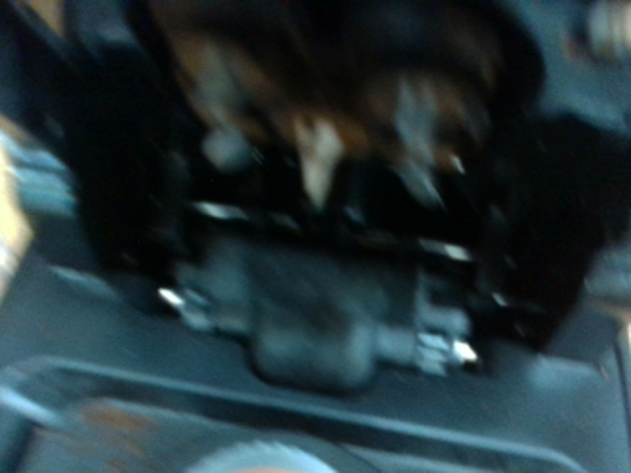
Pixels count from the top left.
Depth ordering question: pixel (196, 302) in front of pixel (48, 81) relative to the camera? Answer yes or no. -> no
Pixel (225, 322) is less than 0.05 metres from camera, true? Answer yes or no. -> no
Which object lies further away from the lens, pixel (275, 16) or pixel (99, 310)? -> pixel (99, 310)
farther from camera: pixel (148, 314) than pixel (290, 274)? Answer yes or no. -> yes
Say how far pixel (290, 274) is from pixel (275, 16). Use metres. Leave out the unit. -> 0.039
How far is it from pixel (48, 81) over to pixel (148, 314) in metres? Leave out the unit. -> 0.048
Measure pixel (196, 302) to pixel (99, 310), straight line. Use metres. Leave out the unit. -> 0.018
